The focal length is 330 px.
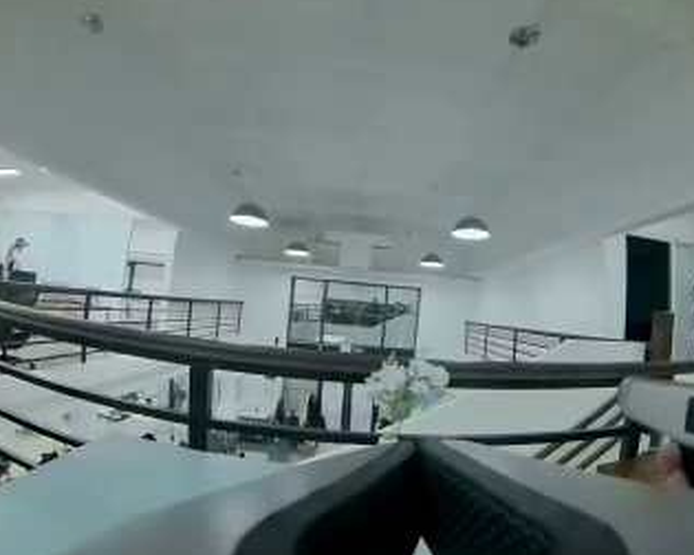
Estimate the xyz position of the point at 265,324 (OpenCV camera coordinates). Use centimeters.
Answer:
(-178.6, 103.0, 727.3)

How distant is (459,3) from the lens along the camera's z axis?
1.943m

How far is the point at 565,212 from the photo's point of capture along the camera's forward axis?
3270 millimetres

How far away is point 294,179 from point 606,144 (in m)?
4.057

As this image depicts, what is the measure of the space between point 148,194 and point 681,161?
5.789m

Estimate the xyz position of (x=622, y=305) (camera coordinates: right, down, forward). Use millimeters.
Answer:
(3127, 341, 3013)

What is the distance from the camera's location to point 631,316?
2.983 metres

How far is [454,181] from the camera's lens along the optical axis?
4304mm

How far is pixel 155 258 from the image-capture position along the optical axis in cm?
577.6

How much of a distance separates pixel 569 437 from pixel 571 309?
3641 millimetres

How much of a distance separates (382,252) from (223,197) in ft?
10.780

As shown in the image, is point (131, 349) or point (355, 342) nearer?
point (131, 349)

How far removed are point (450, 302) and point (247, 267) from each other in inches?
178.29

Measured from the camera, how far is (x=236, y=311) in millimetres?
7240

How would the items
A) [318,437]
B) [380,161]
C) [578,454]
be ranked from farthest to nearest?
[380,161] → [578,454] → [318,437]

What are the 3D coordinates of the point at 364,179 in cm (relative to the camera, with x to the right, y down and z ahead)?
(22.9, -139.7, 461.8)

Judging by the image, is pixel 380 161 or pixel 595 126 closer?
pixel 595 126

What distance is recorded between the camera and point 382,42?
96.68 inches

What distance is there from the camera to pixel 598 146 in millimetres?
2619

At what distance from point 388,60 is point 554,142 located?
205.2cm

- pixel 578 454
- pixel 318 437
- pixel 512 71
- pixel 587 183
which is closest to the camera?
pixel 318 437

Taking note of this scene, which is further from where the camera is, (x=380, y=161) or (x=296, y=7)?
(x=380, y=161)

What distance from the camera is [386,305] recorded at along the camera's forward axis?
720.3 cm
